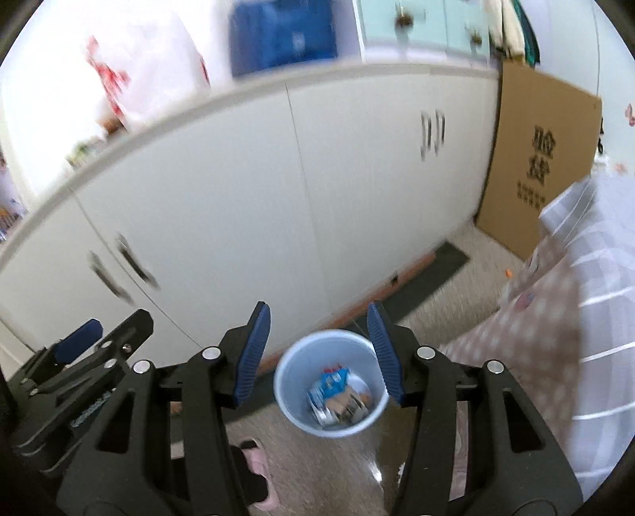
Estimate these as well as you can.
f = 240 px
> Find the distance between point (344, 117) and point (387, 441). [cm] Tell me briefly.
Straight-line distance, point (344, 117) to point (387, 441): 83.2 centimetres.
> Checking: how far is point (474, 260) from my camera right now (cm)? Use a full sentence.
Along the camera's viewing axis, point (474, 260) is 93.7 centimetres out.
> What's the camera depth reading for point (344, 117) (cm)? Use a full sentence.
The distance between the camera and point (344, 117) comes out to 41.8 centimetres.
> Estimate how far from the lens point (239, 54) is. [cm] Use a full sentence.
The camera is separated from point (239, 54) by 46.8 centimetres.
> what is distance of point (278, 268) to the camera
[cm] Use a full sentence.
The distance between the camera and point (278, 268) comes out to 54.3 centimetres.
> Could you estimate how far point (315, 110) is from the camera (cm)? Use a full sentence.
Along the camera's viewing axis, point (315, 110) is 38.1 centimetres out.
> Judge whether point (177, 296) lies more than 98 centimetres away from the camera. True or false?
false
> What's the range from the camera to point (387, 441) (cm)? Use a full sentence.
Point (387, 441) is at a depth of 51.8 centimetres.
